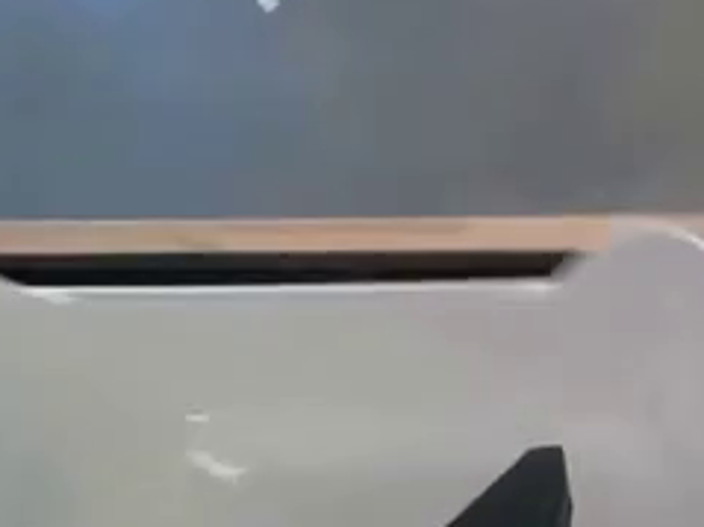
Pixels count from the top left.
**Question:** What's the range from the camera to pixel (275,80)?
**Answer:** 1720 mm or so.

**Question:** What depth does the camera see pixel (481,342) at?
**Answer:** I'd estimate 220 mm.

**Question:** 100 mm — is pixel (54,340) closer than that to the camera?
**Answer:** nope

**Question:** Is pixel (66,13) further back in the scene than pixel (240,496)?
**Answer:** yep

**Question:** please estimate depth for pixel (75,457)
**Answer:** The depth is 276 mm.

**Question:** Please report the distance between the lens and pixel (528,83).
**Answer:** It's 1551 mm away.

